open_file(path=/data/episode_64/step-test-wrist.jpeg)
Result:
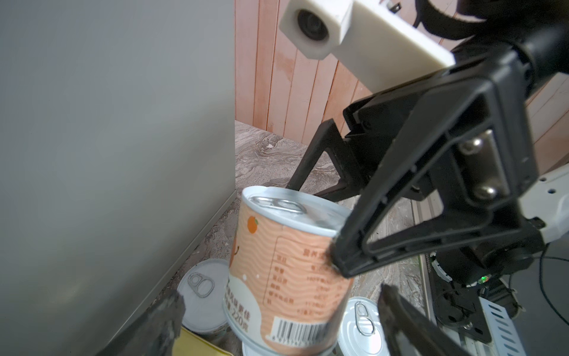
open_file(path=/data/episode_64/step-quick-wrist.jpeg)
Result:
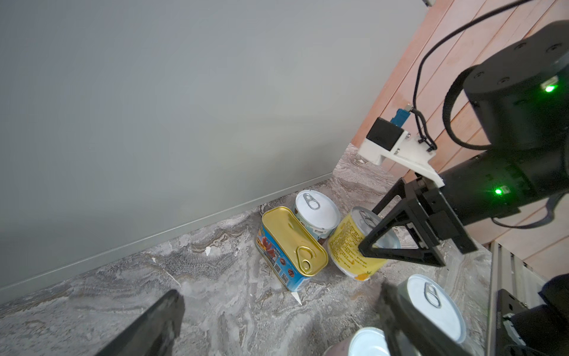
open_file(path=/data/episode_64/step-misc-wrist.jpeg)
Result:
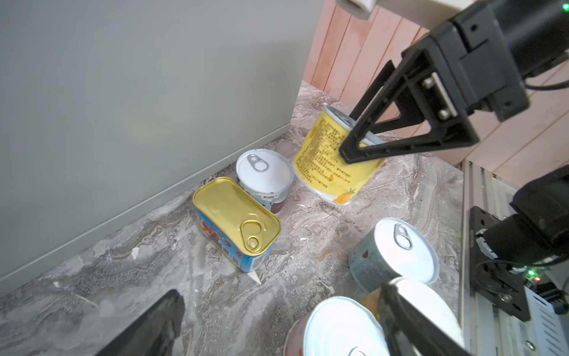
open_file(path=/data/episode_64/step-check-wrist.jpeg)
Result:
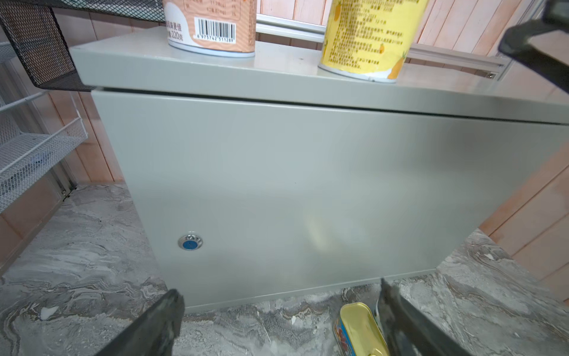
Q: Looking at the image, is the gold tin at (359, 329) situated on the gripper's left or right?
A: right
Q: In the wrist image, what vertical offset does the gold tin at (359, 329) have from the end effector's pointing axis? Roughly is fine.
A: 23 centimeters down
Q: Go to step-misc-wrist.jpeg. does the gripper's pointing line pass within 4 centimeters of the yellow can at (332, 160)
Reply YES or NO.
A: NO
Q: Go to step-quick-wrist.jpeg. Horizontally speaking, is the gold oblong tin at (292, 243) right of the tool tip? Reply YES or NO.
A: YES
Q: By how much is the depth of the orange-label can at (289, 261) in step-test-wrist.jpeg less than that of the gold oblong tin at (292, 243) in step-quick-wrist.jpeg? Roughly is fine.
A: 18 centimeters
